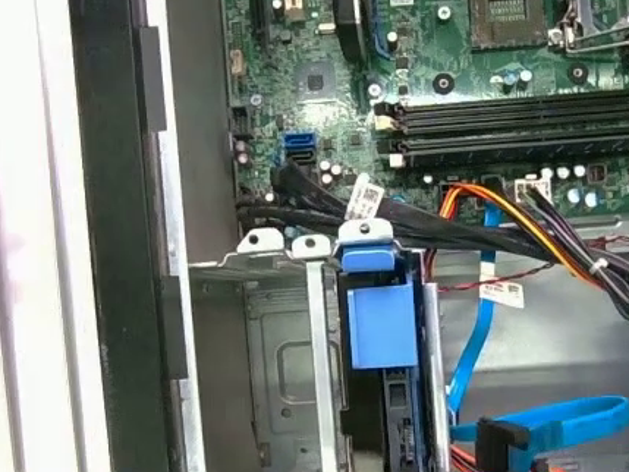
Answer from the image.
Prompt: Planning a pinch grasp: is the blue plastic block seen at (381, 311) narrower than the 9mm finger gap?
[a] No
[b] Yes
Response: a

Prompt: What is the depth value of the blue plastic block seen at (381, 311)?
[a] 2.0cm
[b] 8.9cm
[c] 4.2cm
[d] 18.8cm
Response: d

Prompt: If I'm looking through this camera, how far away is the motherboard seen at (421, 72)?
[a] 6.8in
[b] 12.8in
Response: b

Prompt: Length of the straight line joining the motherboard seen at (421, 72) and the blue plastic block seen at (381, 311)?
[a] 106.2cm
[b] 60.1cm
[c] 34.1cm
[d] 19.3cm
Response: d

